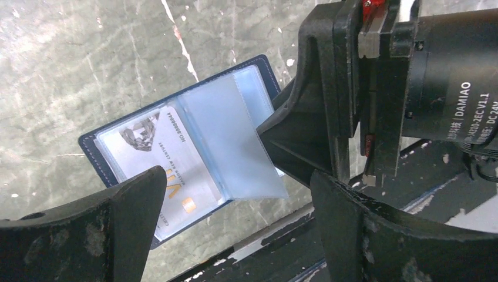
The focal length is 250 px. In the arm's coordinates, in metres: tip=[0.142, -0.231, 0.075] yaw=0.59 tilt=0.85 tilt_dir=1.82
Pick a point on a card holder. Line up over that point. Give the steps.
Card holder: at (191, 134)
Where the gripper would land: (214, 157)
Gap right in the image ~ -0.018 m
Gap up in the image ~ 0.018 m
Image right, in the arm's axes = (cos(yaw), sin(yaw)) = (cos(0.59), sin(0.59)) = (0.831, 0.556)
Image up, in the arm's axes = (-sin(yaw), cos(yaw)) = (-0.556, 0.831)
Move = gap right * image right + gap up * image up = -0.018 * (0.831, 0.556) + 0.018 * (-0.556, 0.831) = (-0.025, 0.005) m
New position = tip + move = (0.142, -0.231) + (-0.025, 0.005) = (0.117, -0.226) m
Length of the move = sqrt((-0.025)**2 + 0.005**2) = 0.025 m
Already lined up (within 0.02 m)? 0.025 >= 0.02, so no
